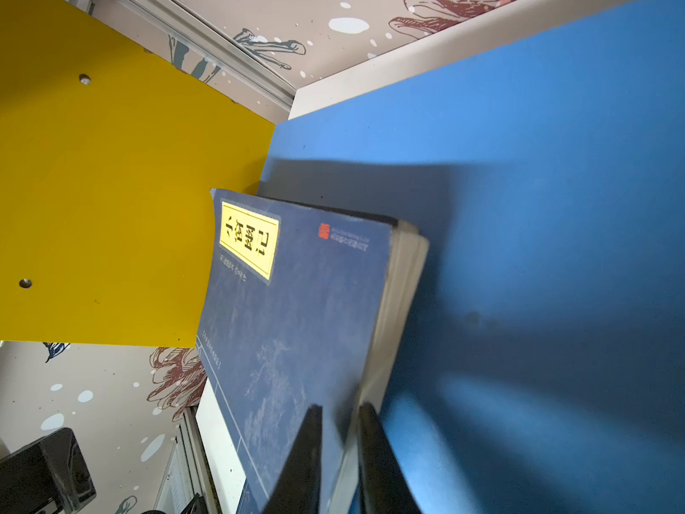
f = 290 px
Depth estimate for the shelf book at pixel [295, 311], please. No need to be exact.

0.13 m.

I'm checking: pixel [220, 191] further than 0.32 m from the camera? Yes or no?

No.

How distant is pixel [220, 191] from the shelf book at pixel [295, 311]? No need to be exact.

0.14 m.

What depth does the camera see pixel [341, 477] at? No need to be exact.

0.10 m.

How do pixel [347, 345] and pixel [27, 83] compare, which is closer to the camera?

Pixel [347, 345].

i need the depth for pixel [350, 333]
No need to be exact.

0.10 m.

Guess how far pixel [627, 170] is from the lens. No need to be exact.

0.07 m.

